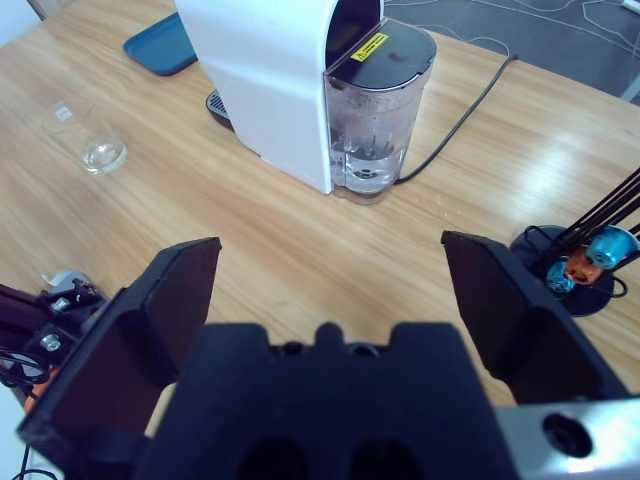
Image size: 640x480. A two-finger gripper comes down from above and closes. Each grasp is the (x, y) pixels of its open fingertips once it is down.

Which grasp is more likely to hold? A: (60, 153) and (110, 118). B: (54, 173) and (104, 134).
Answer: A

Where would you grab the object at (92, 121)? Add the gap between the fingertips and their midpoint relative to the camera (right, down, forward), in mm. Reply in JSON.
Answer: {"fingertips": [[55, 151], [110, 115]], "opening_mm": 90, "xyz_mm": [-358, -177, 427]}

